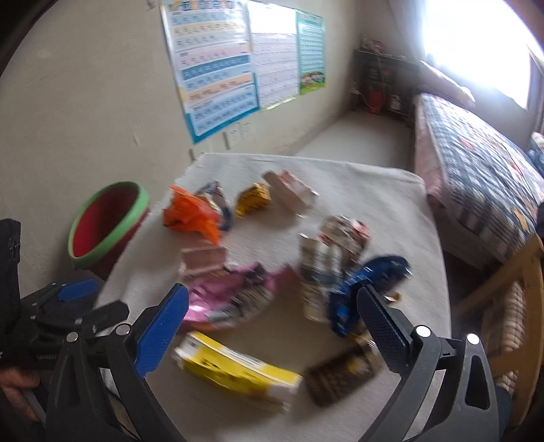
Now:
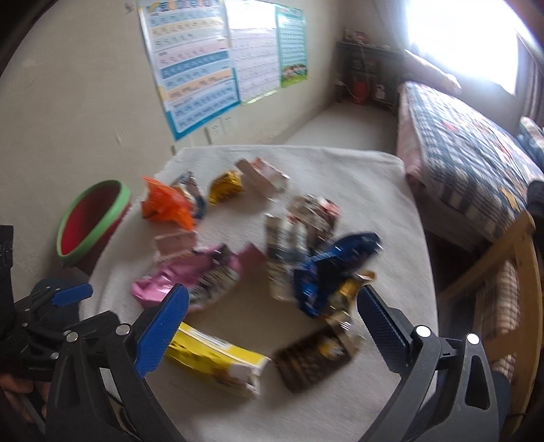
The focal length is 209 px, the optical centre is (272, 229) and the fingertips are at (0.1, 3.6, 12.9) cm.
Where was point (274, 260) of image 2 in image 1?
[310, 282]
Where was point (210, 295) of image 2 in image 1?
[242, 313]
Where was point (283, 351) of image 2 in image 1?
[313, 369]
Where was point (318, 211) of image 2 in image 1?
[351, 233]
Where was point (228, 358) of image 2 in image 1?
[264, 377]
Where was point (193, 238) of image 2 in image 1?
[224, 253]
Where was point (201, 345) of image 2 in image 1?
[235, 364]
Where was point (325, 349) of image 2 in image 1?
[353, 366]
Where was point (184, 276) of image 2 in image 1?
[216, 295]
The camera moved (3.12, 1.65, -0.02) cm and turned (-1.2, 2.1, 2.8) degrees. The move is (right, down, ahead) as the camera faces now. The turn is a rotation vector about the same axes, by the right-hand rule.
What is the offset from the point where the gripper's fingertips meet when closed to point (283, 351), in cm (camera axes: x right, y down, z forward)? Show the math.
Match in image 1: (313, 369)
Lens distortion: too large to triangulate
Depth ≈ 17.9 cm
Right of the camera ≈ 1.0 cm
Down from the camera ≈ 11.9 cm
From the fingertips = (right, down, depth) − fingertips = (1.0, 11.9, 17.9) − (0.1, 3.6, 12.9) = (0.9, 8.3, 5.0) cm
Between the fingers? no
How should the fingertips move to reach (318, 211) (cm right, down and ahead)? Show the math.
Match in image 1: (351, 233)
Lens distortion: too large to triangulate
Depth ≈ 23.4 cm
Right of the camera = (x − centre x) × depth ÷ focal length = (318 − 272) × 23.4 ÷ 209 = 5.2 cm
Down from the camera = (y − centre y) × depth ÷ focal length = (211 − 229) × 23.4 ÷ 209 = -2.0 cm
From the fingertips = (right, down, depth) − fingertips = (5.2, -2.0, 23.4) − (0.1, 3.6, 12.9) = (5.1, -5.6, 10.5) cm
Between the fingers? no
